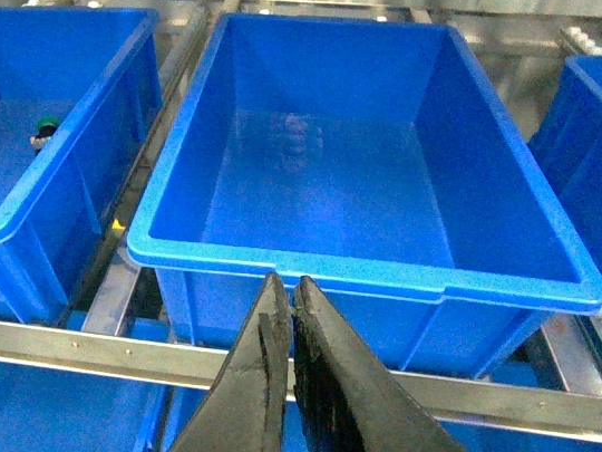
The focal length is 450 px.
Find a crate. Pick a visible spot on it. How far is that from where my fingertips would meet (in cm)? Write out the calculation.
Where the fingertips would meet: pixel (283, 285), depth ≈ 10.2 cm
Crate: pixel (352, 155), depth ≈ 70.3 cm
Forward = object depth − fingertip depth = 70.3 − 10.2 = 60.1 cm
Right of the fingertips ≈ 16.2 cm
Down from the fingertips ≈ -7.8 cm
Straight-line distance = √(forward² + right² + down²) = √(60.1² + 16.2² + (-7.8)²) = 62.7 cm
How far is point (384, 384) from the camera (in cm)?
6.7
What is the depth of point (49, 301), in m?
0.437
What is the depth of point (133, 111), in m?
0.633
